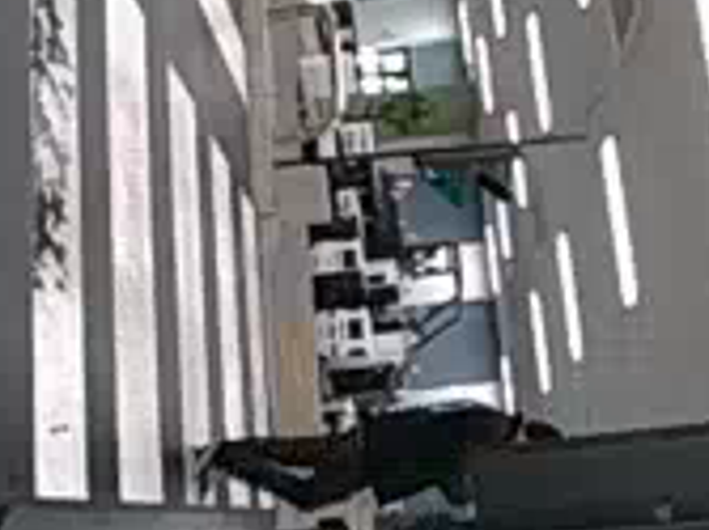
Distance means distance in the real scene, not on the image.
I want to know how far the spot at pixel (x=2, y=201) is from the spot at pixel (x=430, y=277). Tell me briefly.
Approximately 4.57 metres.
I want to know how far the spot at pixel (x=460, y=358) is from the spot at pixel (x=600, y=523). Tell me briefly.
Approximately 5.11 metres.
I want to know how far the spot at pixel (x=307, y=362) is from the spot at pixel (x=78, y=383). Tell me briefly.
Approximately 3.39 metres.
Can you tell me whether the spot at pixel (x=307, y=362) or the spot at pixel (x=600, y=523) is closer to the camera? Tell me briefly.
Looks like the spot at pixel (x=600, y=523).
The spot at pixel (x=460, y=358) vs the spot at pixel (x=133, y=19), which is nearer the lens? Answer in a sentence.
The spot at pixel (x=133, y=19) is nearer the lens.
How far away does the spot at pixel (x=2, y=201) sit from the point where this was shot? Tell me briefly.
Estimated at 2.49 metres.
